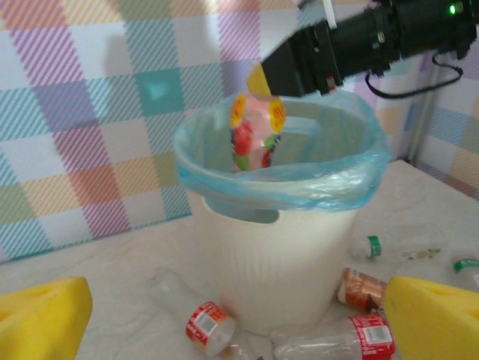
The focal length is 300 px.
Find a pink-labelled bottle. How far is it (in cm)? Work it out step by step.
Location: (254, 131)
Edges: (231, 131), (281, 131)
Size in the image = 281 - 231 = 50 px
Physical size ≈ 6.0 cm
Distance from the camera = focal length * physical size / size in the image = 300 * 6.0 / 50 = 36.0 cm
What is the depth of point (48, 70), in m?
0.507
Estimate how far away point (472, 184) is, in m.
0.790
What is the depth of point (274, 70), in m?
0.300
